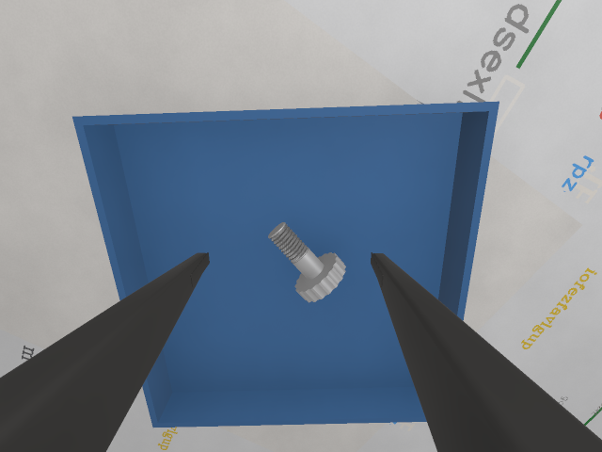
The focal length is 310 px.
From this vantage point, how far off is the spot at pixel (118, 62) in cm? Roughly is fine. Answer: 15 centimeters
Tell me the distance between the camera and the bolt seen at (308, 265). (Unit: cm) Roughly is fine. Answer: 16 centimeters
I'm wondering how far the spot at pixel (543, 341) is from the bolt seen at (308, 265). (Unit: cm) Roughly is fine. Answer: 17 centimeters
